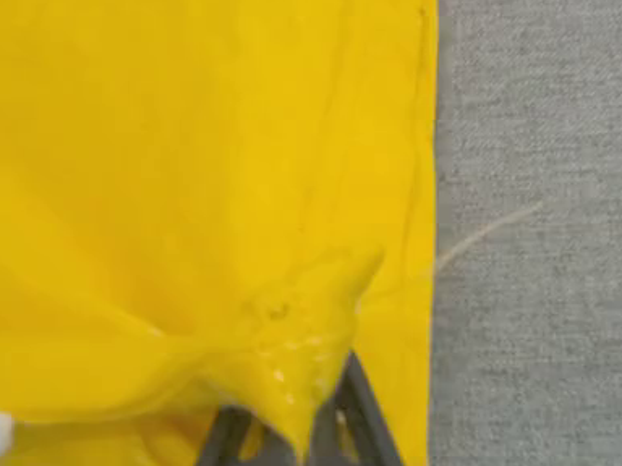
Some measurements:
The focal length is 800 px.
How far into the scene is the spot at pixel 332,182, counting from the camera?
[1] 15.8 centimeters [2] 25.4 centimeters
[1]
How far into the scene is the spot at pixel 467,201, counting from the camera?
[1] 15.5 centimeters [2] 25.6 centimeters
[1]
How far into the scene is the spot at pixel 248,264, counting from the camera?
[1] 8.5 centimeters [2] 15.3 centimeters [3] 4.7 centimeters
[2]
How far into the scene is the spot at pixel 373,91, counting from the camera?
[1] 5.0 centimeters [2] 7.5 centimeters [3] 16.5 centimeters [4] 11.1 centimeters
[3]
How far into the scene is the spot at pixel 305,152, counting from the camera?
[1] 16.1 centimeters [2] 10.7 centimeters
[1]
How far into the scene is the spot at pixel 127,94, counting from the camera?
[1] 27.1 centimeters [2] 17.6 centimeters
[2]
